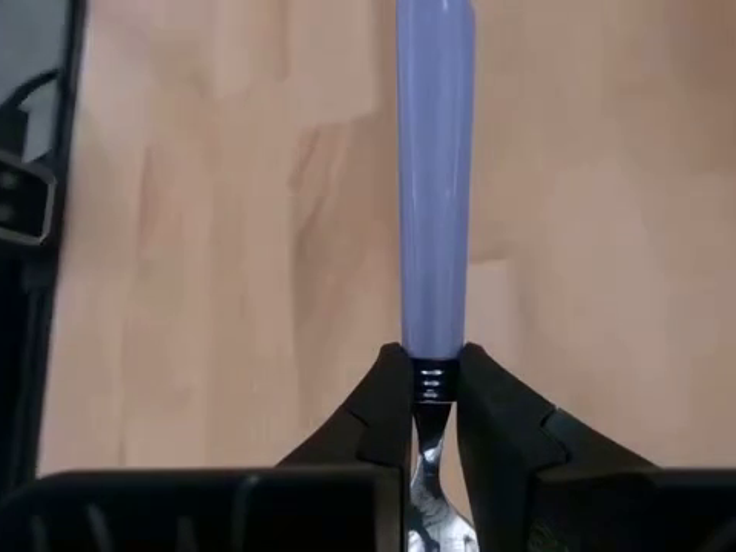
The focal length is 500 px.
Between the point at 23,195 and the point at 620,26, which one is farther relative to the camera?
the point at 23,195

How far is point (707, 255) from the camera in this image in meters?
0.157

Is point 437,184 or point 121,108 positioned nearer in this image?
point 437,184

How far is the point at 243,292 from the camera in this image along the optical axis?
22.8 cm

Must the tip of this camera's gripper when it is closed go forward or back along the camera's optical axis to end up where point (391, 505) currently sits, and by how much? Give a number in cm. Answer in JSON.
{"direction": "back", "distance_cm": 6.0}

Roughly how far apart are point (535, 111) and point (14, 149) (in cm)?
27.0

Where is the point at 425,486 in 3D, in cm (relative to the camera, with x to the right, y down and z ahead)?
(1.1, 4.1, 9.6)

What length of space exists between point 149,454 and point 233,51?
8.11 inches

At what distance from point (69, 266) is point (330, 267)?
6.34 inches

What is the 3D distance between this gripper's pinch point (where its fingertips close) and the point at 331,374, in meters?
0.100

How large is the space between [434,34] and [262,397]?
161 millimetres

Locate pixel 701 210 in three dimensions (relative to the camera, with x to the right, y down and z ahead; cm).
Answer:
(11.3, -2.2, 16.1)

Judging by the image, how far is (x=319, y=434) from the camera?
0.067m

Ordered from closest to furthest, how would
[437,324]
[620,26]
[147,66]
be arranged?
[437,324]
[620,26]
[147,66]

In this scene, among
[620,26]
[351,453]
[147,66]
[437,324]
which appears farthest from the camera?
[147,66]

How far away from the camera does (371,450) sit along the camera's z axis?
0.203 feet

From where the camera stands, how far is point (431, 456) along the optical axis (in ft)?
0.315

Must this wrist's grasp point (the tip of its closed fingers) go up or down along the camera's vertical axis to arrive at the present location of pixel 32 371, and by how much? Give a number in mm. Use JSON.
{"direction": "down", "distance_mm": 32}

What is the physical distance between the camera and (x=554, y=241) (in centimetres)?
17.8

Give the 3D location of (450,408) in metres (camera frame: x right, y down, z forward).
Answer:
(0.016, 0.026, 0.097)

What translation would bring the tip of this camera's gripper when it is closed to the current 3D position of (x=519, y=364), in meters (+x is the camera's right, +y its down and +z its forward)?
(0.037, 0.012, 0.065)

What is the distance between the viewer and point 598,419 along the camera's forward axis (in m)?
0.159

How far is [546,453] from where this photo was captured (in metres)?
0.061

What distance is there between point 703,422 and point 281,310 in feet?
0.527

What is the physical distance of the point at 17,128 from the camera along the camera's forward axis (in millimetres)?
284

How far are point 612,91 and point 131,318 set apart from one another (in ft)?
0.783
